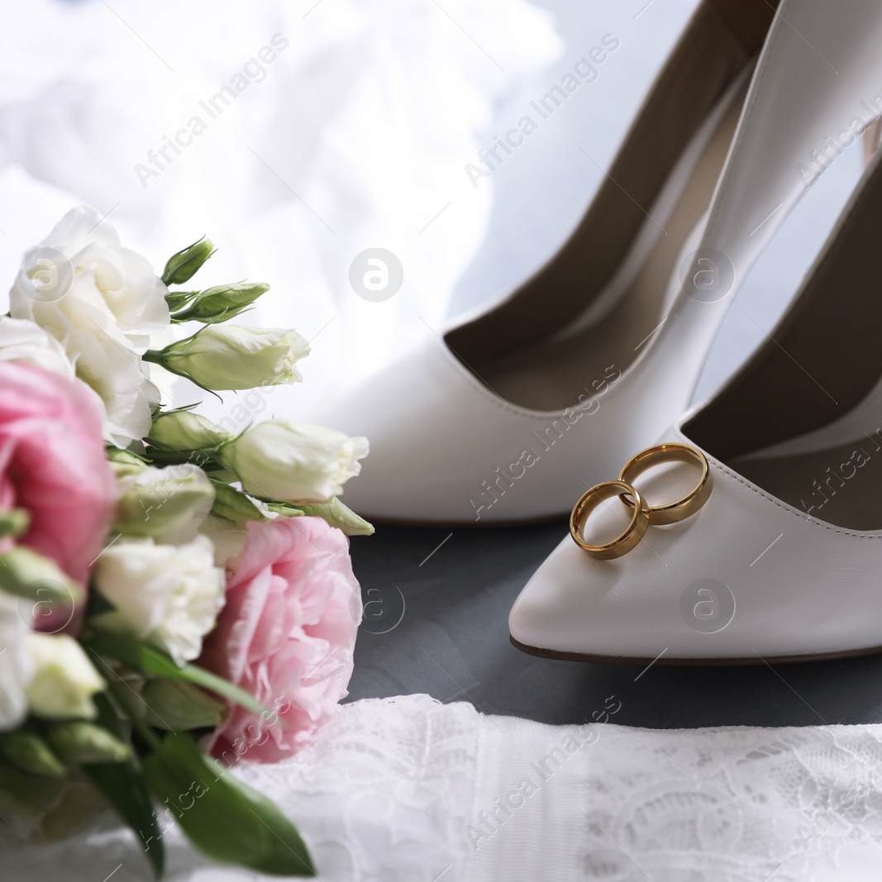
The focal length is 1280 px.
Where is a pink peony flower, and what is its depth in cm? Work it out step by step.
Pixel: (284, 636)
Edge pixels: (261, 760), (308, 517)
Span in pixels = √((308 - 261)² + (760 - 517)²) = 248 px
Actual span ≈ 4.9 cm
Distance from the camera = focal length · actual span / span in pixels = 1280 · 4.9 / 248 = 25.3 cm
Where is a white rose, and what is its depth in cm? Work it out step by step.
Pixel: (97, 313)
Edge pixels: (59, 221), (145, 432)
Span in pixels = √((145 - 59)² + (432 - 221)²) = 228 px
Actual span ≈ 4.3 cm
Distance from the camera = focal length · actual span / span in pixels = 1280 · 4.3 / 228 = 24.1 cm
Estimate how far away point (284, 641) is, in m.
0.248
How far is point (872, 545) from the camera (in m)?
0.331
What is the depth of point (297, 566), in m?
0.255
